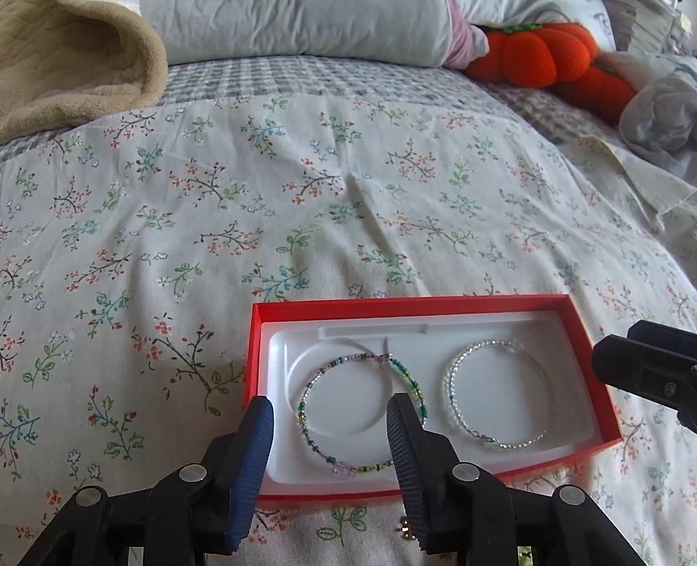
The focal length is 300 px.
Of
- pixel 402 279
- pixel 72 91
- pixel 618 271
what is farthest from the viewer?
pixel 72 91

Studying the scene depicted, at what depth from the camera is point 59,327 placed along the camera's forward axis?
0.637ft

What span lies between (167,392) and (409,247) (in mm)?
201

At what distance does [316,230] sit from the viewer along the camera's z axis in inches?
11.37

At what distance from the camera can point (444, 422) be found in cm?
15.6

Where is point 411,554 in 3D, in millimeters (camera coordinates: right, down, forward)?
(34, 139, 143)

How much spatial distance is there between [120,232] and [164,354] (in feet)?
0.49

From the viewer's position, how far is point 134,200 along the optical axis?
12.40 inches

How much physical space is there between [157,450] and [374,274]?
0.589 ft

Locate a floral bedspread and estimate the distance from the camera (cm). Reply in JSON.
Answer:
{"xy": [283, 213], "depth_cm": 31.9}

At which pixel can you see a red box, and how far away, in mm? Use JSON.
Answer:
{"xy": [429, 303], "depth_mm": 177}

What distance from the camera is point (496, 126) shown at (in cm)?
41.3

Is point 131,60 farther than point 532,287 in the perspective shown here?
Yes

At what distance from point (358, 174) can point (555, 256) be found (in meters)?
0.21

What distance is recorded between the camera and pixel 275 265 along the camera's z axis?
0.26 meters

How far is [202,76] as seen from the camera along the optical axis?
0.46m

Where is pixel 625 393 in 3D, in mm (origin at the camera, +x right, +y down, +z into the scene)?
(219, 81, 206)

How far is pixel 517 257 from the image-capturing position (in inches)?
11.17

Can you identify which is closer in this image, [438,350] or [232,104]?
[438,350]

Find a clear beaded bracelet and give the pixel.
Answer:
[449,383]

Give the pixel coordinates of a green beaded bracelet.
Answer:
(417, 393)
